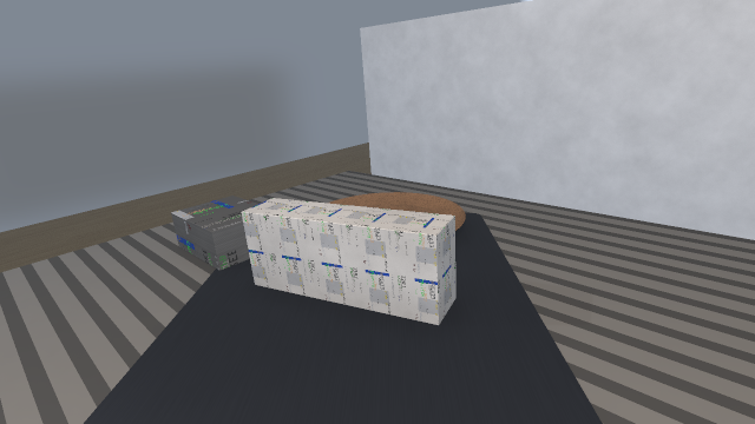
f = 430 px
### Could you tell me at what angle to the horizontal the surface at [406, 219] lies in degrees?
0 deg.

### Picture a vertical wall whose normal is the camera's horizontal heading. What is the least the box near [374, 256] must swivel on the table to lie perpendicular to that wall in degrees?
61 deg.

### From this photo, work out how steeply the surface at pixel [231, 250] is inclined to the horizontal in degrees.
90 deg.

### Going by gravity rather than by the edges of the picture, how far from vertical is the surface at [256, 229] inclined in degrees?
0 deg.

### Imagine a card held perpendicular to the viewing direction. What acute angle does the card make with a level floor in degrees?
71 deg.

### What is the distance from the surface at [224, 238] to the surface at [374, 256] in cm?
25.1 cm.

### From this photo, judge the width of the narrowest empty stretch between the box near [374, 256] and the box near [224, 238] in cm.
6.0 cm.

